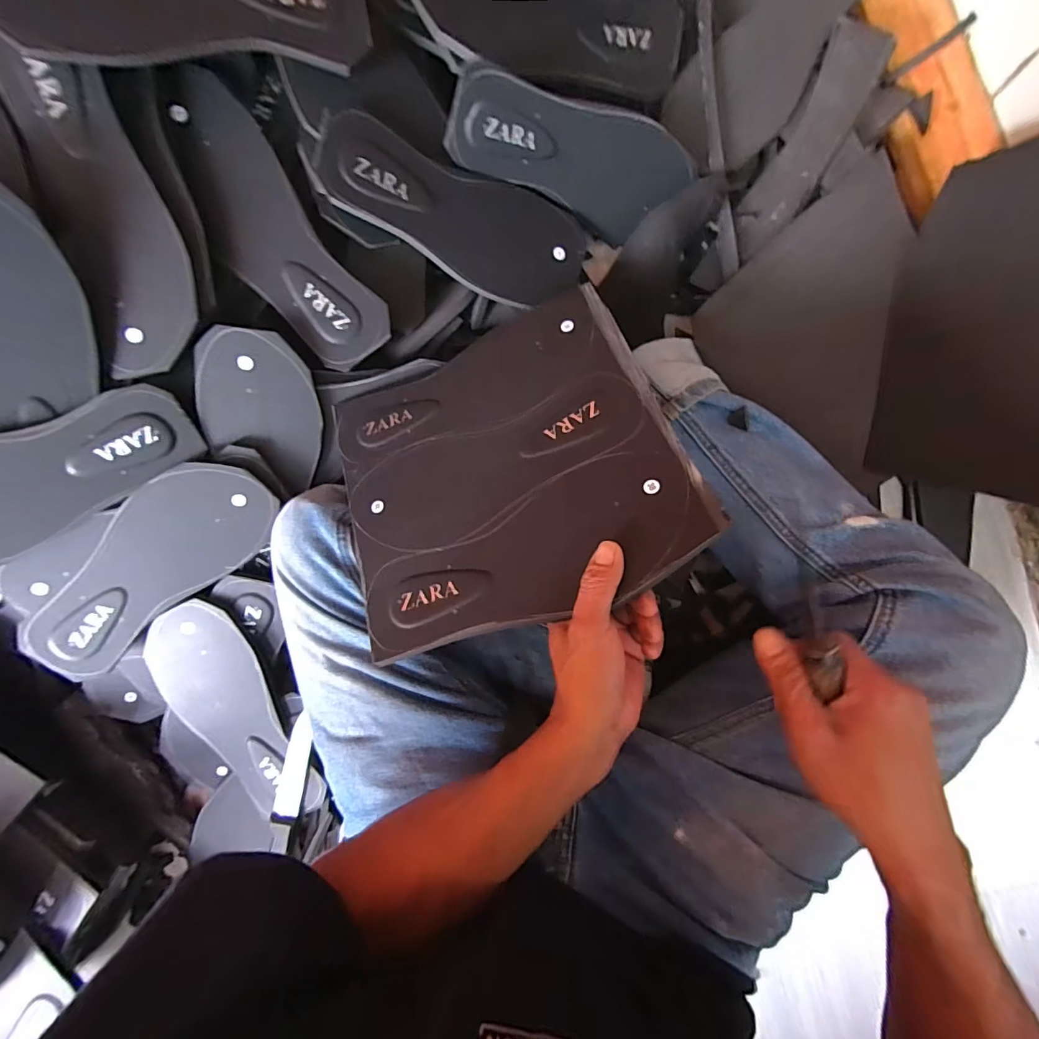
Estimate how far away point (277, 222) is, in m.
0.398
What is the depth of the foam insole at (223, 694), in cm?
47.1
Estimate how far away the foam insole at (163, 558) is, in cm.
42.7
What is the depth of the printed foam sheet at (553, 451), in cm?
36.8
